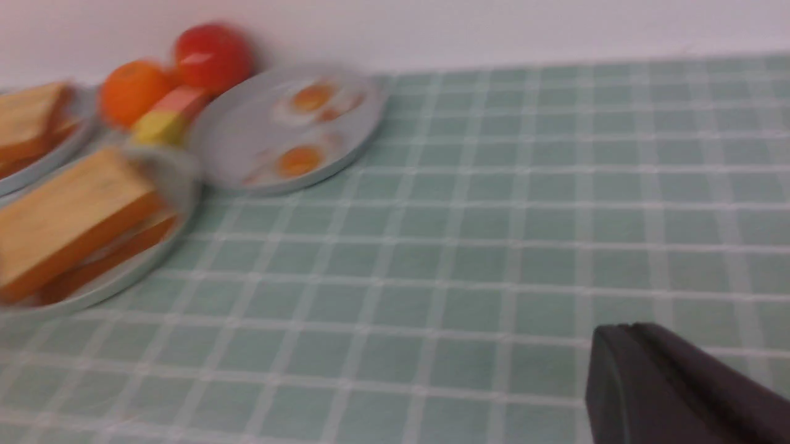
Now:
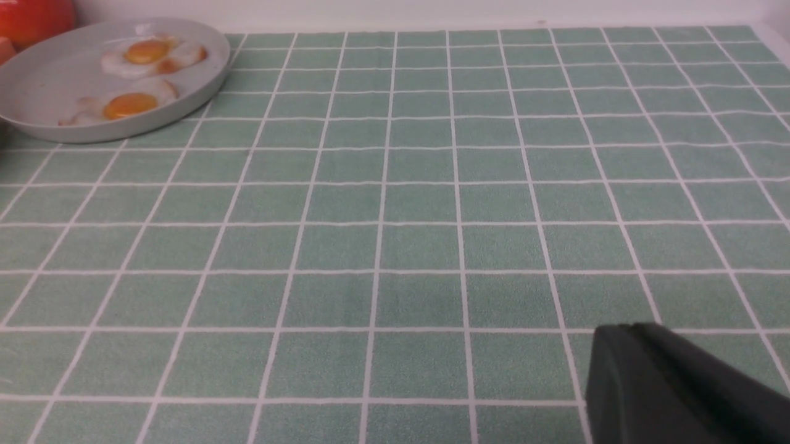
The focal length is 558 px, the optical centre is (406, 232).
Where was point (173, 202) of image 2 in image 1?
[339, 258]
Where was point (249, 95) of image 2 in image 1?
[398, 144]
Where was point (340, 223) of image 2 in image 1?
[482, 288]
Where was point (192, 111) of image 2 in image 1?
[351, 163]
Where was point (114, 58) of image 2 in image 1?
[283, 106]
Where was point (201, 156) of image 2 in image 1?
[360, 211]
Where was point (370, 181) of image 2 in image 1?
[509, 243]
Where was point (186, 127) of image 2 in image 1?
[345, 179]
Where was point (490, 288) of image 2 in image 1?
hidden
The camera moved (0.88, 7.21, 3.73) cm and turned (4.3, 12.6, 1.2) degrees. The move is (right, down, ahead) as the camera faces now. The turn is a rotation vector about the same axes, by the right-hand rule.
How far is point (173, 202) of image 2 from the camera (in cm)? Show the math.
In image 1: (339, 258)
Lens distortion: small
Without the rotation = (339, 258) rotated by (-4.3, -12.6, -1.2) degrees = (209, 306)
Disparity in y = 306 − 202 = 104 px
Pixels from centre = 306 − 232 = 74 px
Depth = (focal length × move down − pixels from centre × move ahead) ÷ disparity = (558 × 7.21 − 74 × 3.73) ÷ 104 = (4023.18 − 276.02) ÷ 104 = 3747.16 ÷ 104 = 36.0 cm
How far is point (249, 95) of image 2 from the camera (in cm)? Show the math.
In image 1: (398, 144)
Lens distortion: small
Without the rotation = (398, 144) rotated by (-4.3, -12.6, -1.2) degrees = (272, 186)
Disparity in y = 186 − 95 = 91 px
Pixels from centre = 186 − 232 = -46 px
Depth = (focal length × move down − pixels from centre × move ahead) ÷ disparity = (558 × 7.21 − (-46) × 3.73) ÷ 91 = (4023.18 − (-171.58)) ÷ 91 = 4194.76 ÷ 91 = 46.1 cm
